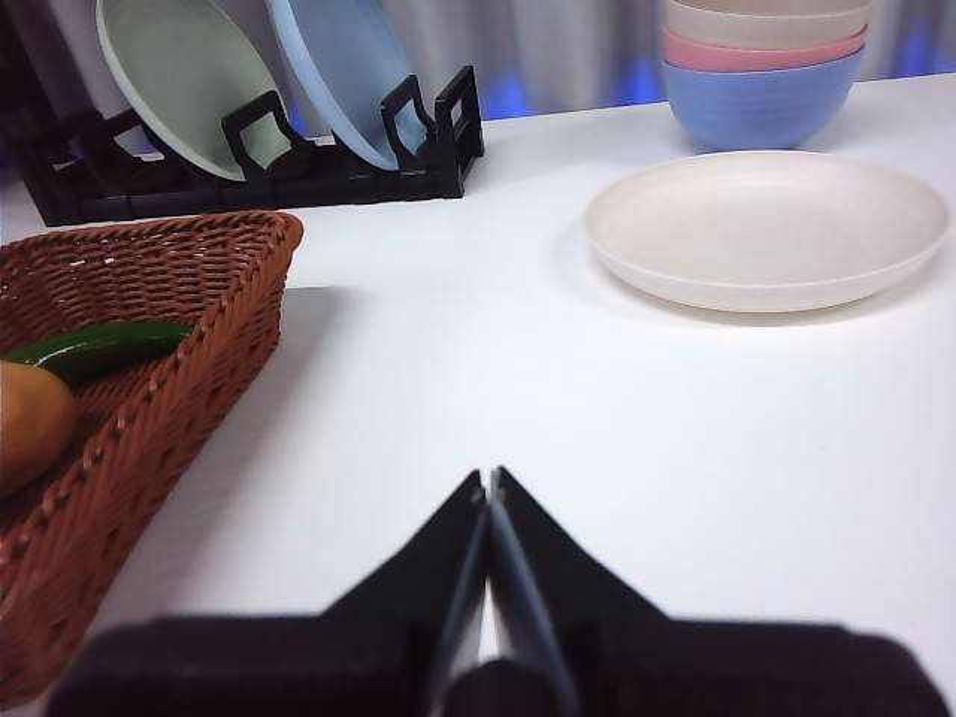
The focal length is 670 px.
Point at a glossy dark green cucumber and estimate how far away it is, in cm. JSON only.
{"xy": [97, 348], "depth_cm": 35.9}
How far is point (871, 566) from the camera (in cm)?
22.9
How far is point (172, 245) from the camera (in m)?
0.415
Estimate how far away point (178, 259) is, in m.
0.418
